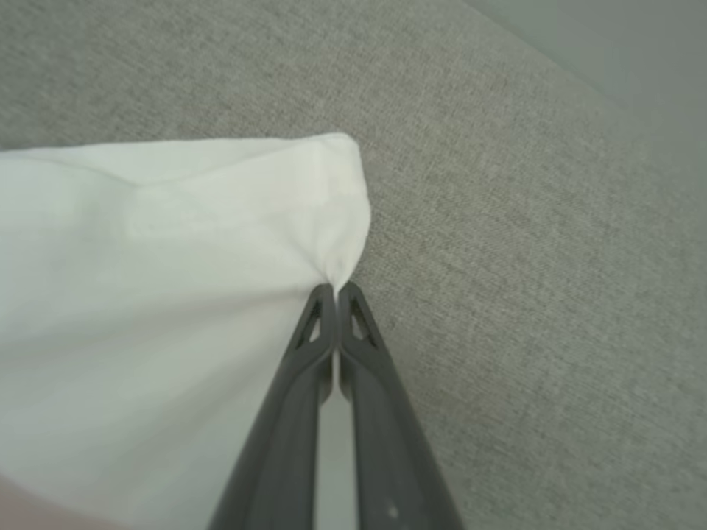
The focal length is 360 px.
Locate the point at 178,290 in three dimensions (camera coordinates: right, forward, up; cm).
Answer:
(-5.1, 10.1, -0.7)

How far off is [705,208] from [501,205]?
120 millimetres

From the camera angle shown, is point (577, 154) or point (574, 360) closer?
point (574, 360)

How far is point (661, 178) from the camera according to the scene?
17.8 centimetres

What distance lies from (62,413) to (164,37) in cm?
11.9

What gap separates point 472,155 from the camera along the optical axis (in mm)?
144

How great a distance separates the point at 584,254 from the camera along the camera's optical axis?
15.2 centimetres

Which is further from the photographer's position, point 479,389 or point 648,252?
point 648,252

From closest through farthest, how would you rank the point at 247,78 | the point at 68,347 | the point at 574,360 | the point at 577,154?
the point at 68,347
the point at 247,78
the point at 574,360
the point at 577,154

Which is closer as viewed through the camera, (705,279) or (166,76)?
(166,76)

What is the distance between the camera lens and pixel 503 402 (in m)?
0.13

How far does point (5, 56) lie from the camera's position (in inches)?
3.79

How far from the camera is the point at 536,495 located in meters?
0.13

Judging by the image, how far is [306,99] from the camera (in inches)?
4.94

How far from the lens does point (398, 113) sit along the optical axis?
13.7cm

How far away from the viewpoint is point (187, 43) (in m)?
0.12

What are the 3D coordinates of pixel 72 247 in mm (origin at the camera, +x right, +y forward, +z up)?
(-79, 94, 5)

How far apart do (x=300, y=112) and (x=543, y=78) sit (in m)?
0.11

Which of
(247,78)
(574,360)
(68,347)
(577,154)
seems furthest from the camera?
(577,154)

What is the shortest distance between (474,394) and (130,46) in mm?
161

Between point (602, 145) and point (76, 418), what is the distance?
22.3 cm

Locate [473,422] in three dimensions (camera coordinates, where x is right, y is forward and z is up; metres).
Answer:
(0.040, 0.125, -0.053)

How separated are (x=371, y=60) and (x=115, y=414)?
5.76 inches
